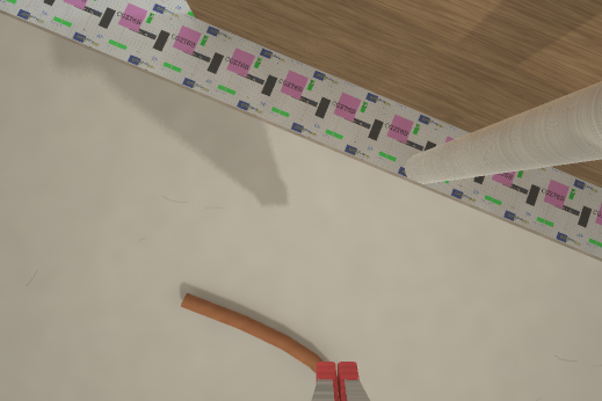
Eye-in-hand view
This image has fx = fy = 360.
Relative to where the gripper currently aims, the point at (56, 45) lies 14.4 centimeters left and 12.0 centimeters up.
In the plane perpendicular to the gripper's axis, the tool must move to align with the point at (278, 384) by 2.5 centimeters left and 5.0 centimeters down.
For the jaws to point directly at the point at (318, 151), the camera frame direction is up.
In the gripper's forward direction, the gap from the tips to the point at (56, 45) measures 9.5 centimeters.
